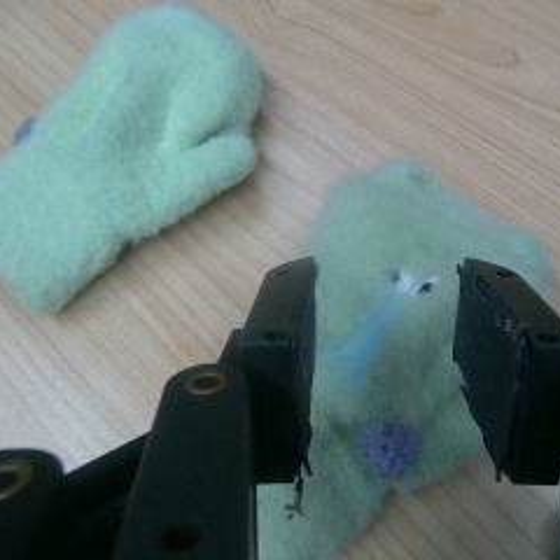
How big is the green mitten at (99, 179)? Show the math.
Physical size ≈ 10.9 cm
Endpoints: (0, 279), (239, 40)
Size in the image = √((239 − 0)² + (279 − 40)²) = 338 px
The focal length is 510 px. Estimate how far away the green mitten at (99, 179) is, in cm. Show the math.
Distance = focal length × physical size ÷ size in the image = 510 × 10.9 ÷ 338 = 16.4 cm
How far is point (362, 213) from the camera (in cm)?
16.3
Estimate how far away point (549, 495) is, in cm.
14.1
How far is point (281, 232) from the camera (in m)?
0.175
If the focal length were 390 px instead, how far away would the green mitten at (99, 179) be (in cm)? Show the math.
Distance = focal length × physical size ÷ size in the image = 390 × 10.9 ÷ 338 = 12.6 cm
